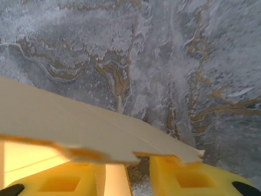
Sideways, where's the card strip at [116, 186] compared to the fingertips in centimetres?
0.6 centimetres to the left
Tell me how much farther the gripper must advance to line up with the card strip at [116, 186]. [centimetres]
approximately 1.3 centimetres
